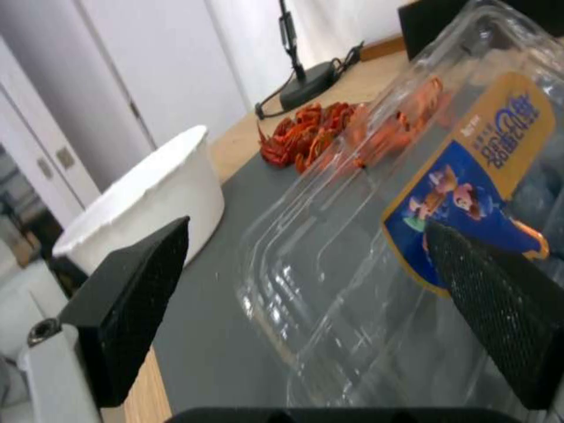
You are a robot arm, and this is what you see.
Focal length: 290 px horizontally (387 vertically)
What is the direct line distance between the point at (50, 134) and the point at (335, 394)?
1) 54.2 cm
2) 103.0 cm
2)

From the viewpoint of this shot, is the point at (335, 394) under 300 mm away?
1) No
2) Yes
2)

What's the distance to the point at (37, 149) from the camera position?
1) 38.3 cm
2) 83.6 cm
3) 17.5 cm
2)

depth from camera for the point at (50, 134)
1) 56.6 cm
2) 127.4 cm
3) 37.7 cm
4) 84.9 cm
4)

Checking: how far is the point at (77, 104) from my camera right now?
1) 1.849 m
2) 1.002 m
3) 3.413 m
2)

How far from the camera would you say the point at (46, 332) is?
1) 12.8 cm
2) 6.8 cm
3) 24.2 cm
2)

